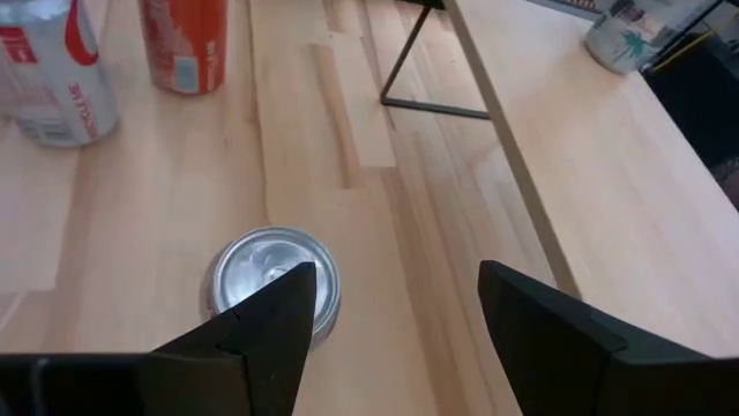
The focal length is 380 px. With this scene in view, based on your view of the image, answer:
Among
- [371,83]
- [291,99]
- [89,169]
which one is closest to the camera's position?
[89,169]

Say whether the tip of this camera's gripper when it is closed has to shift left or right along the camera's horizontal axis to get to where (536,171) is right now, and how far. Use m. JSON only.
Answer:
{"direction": "right", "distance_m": 0.092}

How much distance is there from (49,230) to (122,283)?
62 mm

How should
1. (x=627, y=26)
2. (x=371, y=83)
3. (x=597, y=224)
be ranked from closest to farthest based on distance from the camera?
(x=597, y=224) < (x=627, y=26) < (x=371, y=83)

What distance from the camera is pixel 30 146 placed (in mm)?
275

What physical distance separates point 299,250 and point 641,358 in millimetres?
142

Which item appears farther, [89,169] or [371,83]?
[371,83]

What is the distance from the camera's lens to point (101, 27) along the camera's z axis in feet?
1.15

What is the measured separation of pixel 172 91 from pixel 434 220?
0.894 feet

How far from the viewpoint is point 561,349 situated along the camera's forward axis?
6.9 cm

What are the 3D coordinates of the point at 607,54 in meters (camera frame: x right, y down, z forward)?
(0.211, -0.136, 0.325)

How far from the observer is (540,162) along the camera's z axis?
23.3 cm

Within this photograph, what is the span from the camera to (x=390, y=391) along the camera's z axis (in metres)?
0.28

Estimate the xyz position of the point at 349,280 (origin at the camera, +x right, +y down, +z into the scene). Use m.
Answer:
(-0.015, 0.057, 0.308)

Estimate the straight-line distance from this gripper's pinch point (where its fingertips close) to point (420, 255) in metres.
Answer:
0.24

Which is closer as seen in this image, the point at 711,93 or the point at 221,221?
the point at 221,221

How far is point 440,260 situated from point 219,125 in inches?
9.32

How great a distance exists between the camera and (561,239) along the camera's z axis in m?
0.20

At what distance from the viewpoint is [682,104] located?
6.034 feet

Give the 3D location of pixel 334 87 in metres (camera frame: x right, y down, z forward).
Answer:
(-0.036, -0.137, 0.415)

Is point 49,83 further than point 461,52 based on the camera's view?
No

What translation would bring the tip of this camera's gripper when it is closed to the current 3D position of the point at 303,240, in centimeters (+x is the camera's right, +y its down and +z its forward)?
(-4.1, -0.4, 7.1)

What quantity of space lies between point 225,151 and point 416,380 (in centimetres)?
24.6

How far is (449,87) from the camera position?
0.49 metres

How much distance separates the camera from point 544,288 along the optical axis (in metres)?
0.09

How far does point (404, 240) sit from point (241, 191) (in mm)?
150

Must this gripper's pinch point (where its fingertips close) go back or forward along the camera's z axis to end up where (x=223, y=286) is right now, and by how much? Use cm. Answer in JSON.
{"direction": "forward", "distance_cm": 4.8}
